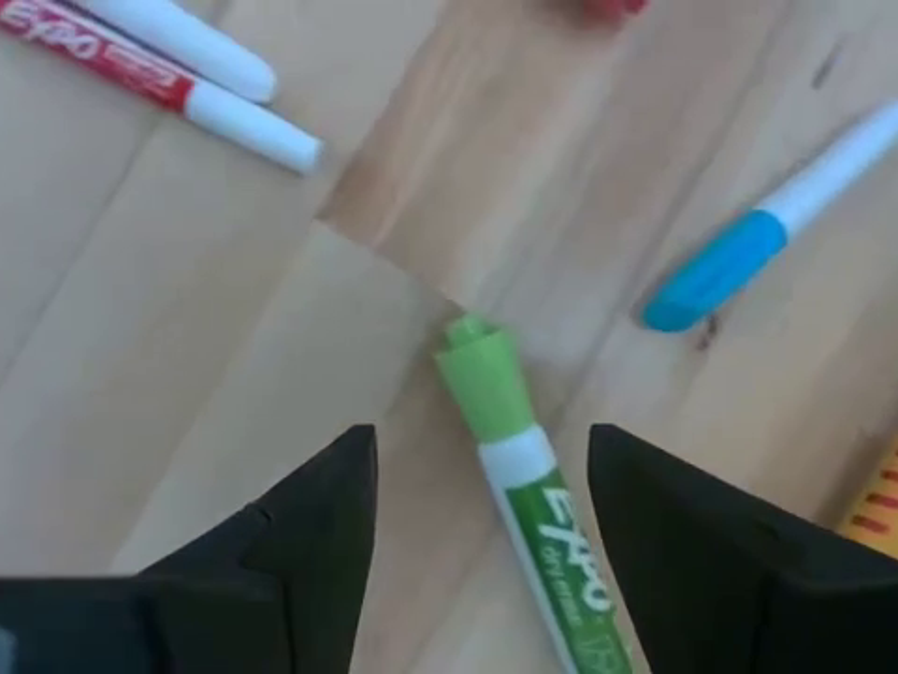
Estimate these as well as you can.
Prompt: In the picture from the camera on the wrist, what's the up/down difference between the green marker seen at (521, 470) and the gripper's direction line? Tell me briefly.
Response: Estimate: 2.1 cm down.

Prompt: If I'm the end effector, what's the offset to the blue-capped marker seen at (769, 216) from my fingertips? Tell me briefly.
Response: It needs 7.5 cm to the right, 3.2 cm up and 5.5 cm forward.

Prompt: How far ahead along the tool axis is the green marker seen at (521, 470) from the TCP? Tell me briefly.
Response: 2.4 cm.

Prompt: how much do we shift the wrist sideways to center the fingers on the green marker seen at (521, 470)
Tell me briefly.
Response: Estimate: 1.1 cm to the right.

